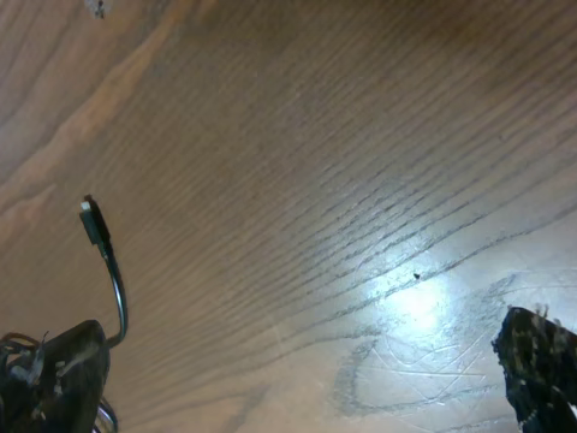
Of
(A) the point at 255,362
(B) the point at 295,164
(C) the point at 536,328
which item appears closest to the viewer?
(C) the point at 536,328

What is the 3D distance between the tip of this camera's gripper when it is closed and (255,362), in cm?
16.0

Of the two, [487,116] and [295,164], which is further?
[295,164]

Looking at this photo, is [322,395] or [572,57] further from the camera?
[322,395]

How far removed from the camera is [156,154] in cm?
21.6

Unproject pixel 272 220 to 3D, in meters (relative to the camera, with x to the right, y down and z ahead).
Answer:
(-0.009, 0.002, 0.207)

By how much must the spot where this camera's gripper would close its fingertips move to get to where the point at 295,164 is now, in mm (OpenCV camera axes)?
(3, -60, 97)

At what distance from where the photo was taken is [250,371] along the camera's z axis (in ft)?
0.81

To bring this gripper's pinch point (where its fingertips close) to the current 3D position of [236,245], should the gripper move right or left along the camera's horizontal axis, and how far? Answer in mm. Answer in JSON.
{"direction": "left", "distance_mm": 30}

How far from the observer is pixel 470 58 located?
0.15 meters

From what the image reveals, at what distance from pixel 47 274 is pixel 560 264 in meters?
0.31

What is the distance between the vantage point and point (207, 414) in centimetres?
27.3

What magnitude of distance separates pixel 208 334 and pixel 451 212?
0.536 feet

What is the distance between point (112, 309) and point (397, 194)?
20.6 cm

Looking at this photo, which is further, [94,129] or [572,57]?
[94,129]

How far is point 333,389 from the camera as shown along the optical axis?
231mm

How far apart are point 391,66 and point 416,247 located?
0.274 ft

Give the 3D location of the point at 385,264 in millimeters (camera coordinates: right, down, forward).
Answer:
(48, 24, 195)

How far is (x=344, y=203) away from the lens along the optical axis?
0.627 ft

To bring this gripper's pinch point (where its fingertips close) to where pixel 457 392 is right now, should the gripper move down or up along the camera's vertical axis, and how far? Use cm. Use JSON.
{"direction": "down", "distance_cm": 5.9}

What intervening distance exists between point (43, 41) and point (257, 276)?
6.92 inches

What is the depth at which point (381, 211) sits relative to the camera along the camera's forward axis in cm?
18.6

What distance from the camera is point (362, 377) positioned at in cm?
22.1

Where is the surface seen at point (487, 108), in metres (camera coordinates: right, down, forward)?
(0.082, -0.044, 0.159)

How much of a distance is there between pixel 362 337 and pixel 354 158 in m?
0.10

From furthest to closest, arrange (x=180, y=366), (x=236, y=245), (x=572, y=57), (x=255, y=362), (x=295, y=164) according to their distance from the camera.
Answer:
(x=180, y=366) → (x=255, y=362) → (x=236, y=245) → (x=295, y=164) → (x=572, y=57)

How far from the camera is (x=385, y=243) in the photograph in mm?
191
